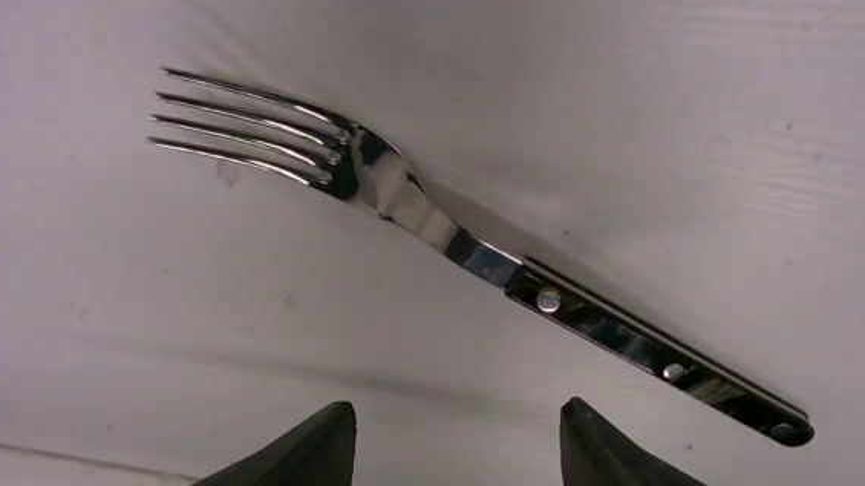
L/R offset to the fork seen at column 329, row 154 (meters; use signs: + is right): -0.034
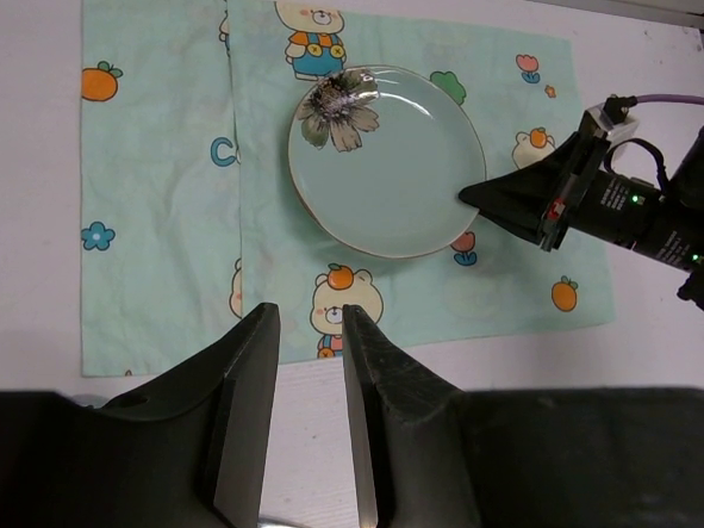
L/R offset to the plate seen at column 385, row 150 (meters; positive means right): 0.065
